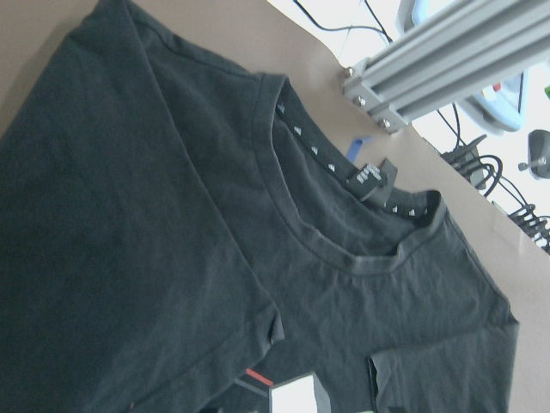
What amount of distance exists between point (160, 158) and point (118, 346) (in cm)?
10.7

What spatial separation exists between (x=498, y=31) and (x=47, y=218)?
28.5 cm

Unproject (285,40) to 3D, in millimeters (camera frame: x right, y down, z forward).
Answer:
(8, -136, 322)

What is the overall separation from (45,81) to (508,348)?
1.457 feet

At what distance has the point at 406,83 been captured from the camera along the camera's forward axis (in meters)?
0.31

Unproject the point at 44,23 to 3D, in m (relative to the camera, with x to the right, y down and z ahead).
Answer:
(-0.130, -0.104, 0.224)

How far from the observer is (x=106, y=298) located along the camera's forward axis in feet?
0.69

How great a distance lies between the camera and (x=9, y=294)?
0.604ft

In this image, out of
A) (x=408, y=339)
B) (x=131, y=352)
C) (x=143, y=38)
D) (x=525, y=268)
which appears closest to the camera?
(x=131, y=352)

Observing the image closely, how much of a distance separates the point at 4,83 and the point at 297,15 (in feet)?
1.23

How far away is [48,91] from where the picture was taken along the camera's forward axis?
0.21m

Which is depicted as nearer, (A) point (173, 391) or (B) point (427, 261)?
(A) point (173, 391)

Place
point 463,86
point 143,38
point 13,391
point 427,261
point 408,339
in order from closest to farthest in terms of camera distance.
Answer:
point 13,391, point 143,38, point 463,86, point 408,339, point 427,261

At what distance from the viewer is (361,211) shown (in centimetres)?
32.8

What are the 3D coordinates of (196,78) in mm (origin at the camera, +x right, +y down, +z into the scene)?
(-53, -86, 266)

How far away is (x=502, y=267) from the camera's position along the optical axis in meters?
0.43

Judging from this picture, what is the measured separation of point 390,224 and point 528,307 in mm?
231

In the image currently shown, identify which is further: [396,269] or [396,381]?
[396,269]

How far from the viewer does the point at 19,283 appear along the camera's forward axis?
188 millimetres

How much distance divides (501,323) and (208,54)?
14.66 inches

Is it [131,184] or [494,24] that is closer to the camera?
[131,184]

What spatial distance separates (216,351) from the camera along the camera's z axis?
9.30 inches

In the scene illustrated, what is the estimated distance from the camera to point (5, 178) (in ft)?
0.63
